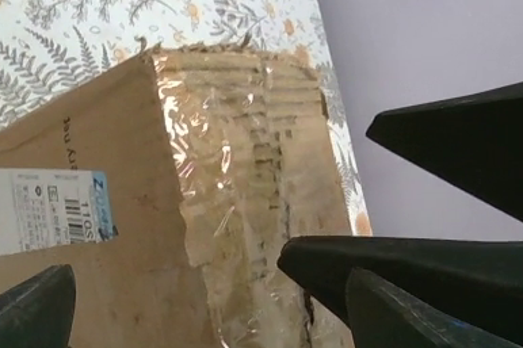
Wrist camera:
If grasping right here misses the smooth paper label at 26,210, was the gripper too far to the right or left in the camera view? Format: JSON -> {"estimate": "right"}
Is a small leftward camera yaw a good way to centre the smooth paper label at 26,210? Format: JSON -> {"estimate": "yes"}
